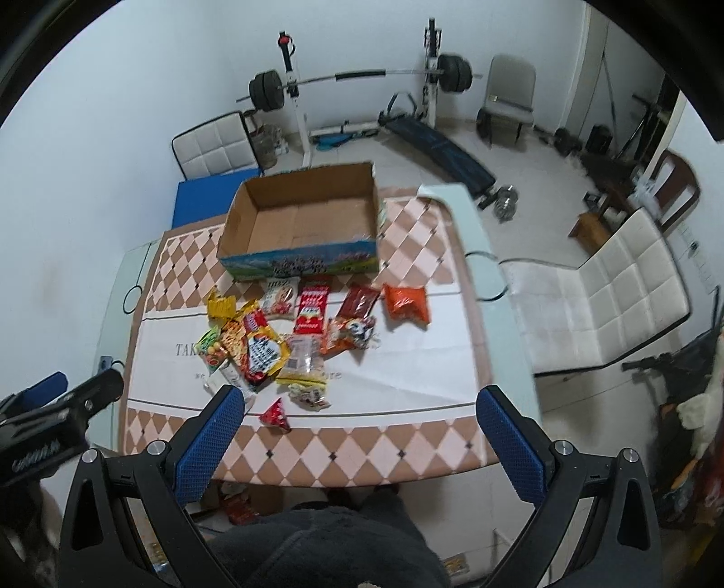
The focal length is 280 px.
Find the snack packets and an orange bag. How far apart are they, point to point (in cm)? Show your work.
Snack packets: at (312, 334), depth ≈ 53.3 cm
Orange bag: at (406, 304), depth ≈ 52.5 cm
Difference in the image plane ≈ 18.8 cm
Depth difference = 53.3 - 52.5 = 0.8 cm
Distance = √(difference in the image plane² + depth difference²) = √(18.8² + 0.8²) = 18.8 cm
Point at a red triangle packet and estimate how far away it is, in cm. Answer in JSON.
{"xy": [274, 415], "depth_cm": 46.1}
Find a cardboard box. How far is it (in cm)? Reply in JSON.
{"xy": [300, 262], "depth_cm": 55.0}
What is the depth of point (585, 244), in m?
1.360
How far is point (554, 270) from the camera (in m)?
0.866
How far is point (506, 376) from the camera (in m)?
0.471
